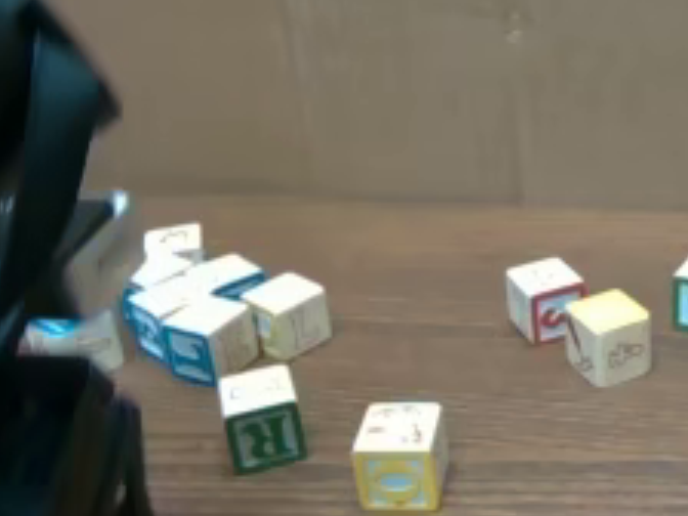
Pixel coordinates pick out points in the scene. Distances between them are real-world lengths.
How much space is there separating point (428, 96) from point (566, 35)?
0.327 ft

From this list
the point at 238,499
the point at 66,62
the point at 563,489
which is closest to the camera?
the point at 66,62

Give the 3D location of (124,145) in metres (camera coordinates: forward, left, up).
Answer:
(0.754, 0.149, 0.080)

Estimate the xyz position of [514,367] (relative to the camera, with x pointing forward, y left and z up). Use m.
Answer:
(0.467, -0.081, -0.052)

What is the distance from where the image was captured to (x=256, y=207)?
69.8 cm

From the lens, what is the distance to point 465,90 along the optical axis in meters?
0.624

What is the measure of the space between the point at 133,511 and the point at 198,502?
0.088 m

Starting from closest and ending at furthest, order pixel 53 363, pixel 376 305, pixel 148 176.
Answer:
pixel 53 363 < pixel 376 305 < pixel 148 176

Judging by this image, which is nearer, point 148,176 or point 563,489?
point 563,489

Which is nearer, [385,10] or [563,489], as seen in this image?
[563,489]

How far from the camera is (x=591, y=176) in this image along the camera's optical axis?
2.018ft

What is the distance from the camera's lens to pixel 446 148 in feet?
2.124

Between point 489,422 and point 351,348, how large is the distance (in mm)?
98

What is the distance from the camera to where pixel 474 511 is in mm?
382

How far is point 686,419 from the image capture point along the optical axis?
407 mm

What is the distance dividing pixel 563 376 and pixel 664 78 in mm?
217

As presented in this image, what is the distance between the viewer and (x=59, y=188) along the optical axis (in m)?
0.234

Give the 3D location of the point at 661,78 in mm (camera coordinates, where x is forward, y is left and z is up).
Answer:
(569, -189, 107)

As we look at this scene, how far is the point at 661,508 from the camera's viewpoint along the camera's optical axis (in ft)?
1.185

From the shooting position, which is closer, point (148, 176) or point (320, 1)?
point (320, 1)

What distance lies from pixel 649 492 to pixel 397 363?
0.499 feet

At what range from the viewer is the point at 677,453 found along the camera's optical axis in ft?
1.277

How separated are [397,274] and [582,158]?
142 millimetres
